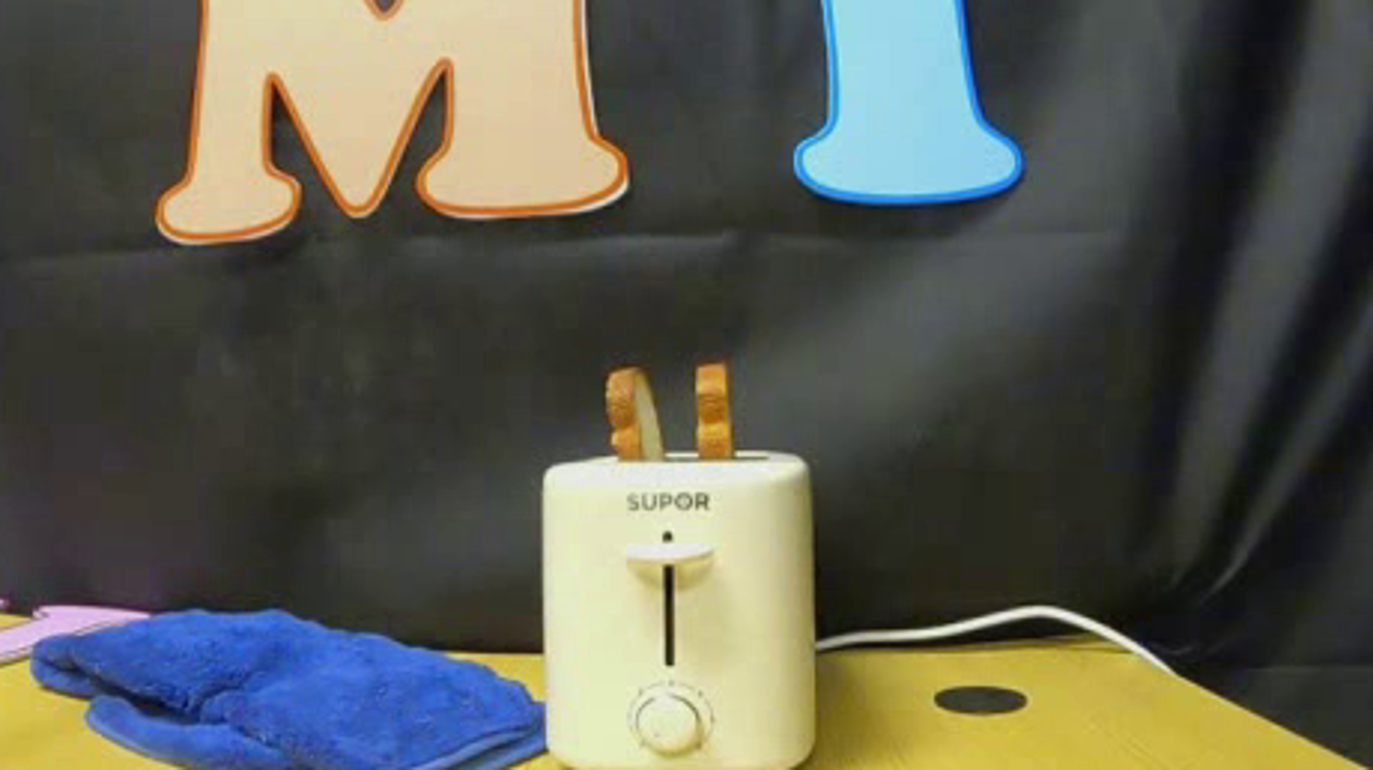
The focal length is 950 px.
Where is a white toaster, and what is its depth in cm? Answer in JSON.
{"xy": [682, 628], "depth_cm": 42.5}
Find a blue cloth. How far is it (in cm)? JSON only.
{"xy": [258, 693], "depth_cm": 47.5}
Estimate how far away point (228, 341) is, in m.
0.725
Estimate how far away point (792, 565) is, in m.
0.432
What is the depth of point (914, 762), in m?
0.457
